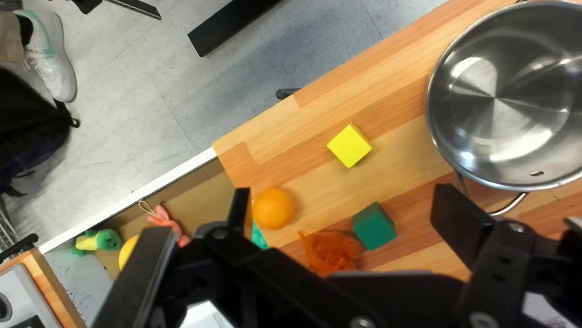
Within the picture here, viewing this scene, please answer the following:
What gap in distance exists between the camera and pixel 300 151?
0.33 metres

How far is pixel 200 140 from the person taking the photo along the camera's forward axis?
3.204 feet

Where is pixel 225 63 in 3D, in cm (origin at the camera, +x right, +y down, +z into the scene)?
(-17.6, -27.3, 90.8)

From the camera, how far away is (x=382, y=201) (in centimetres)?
32.4

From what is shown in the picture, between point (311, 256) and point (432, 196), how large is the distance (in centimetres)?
12.7

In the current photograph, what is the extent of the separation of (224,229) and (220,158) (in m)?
0.25

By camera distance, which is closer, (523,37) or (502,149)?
(523,37)

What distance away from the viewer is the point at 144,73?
978mm

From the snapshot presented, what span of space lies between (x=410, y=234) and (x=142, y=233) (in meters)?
0.27

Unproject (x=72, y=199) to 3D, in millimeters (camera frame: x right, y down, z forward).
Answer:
(-745, 123, 1144)

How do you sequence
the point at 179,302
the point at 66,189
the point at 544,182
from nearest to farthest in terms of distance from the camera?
the point at 179,302
the point at 544,182
the point at 66,189

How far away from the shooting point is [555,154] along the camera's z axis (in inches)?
10.20

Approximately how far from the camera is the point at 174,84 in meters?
0.96

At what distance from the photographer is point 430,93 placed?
0.24 meters

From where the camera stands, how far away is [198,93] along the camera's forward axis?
948 mm

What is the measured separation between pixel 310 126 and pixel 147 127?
829 mm

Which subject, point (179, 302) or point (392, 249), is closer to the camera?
point (179, 302)

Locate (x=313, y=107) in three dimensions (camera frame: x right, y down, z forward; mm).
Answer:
(23, -54, 320)

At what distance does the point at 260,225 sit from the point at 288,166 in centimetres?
6.6

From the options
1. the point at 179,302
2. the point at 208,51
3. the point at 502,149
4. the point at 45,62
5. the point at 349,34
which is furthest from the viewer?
the point at 45,62

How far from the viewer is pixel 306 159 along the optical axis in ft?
1.09

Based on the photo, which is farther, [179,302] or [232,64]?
[232,64]
